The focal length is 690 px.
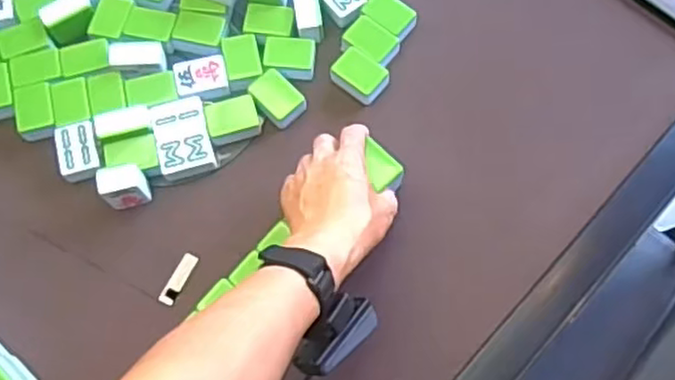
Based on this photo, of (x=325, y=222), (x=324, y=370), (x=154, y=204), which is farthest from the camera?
(x=154, y=204)

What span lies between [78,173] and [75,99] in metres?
0.079

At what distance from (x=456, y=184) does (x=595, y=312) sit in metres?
0.286

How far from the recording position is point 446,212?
71.5 cm

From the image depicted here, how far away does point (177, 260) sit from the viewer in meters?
0.675

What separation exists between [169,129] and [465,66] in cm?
32.3

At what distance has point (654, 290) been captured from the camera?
0.894 m

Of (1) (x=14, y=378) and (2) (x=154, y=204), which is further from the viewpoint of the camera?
(2) (x=154, y=204)

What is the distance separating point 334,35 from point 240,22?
0.100m

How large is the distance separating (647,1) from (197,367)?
0.614 meters

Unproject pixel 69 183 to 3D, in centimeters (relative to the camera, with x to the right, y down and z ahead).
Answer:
(-26.4, -0.7, 69.2)

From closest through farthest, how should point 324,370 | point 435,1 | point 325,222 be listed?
point 324,370, point 325,222, point 435,1

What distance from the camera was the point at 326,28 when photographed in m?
0.733

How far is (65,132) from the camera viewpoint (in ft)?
2.252

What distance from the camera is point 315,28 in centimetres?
72.2

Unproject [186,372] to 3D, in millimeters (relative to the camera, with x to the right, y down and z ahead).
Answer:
(-84, 102, 393)

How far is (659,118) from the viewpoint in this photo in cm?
70.6

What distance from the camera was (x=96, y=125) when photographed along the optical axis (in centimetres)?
68.3

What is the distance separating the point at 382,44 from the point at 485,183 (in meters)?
0.180

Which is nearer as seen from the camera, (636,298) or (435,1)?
(435,1)

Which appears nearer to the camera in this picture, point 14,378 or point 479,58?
point 14,378

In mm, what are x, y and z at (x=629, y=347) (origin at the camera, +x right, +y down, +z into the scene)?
(377, 203, 887)

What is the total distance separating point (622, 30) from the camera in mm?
735
